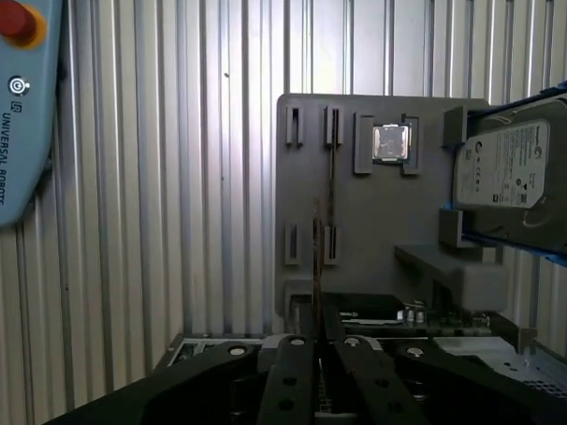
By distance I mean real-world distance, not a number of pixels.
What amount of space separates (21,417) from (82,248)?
18.3 cm

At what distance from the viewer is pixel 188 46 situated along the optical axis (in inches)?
13.62

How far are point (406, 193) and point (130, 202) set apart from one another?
0.863ft

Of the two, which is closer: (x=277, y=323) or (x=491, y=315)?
(x=491, y=315)

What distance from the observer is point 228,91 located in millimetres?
350

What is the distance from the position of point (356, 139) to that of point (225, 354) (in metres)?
0.265

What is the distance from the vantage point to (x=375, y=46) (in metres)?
0.349

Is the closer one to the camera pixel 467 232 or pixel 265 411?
pixel 265 411

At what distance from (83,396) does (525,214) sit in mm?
427

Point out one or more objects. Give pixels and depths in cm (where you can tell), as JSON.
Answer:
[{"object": "ram", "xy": [316, 257]}, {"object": "grey tray", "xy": [364, 228], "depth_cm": 35.2}]

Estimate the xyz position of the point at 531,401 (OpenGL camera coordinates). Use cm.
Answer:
(5.7, -4.4, -8.3)

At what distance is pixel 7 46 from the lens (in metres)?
0.308

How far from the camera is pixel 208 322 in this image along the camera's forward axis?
0.365 m

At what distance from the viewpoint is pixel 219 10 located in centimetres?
34.5

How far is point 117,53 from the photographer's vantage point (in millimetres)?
344

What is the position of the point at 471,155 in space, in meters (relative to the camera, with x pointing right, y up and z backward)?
(0.162, 0.049, -0.315)

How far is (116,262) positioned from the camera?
358mm

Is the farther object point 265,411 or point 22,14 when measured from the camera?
point 22,14
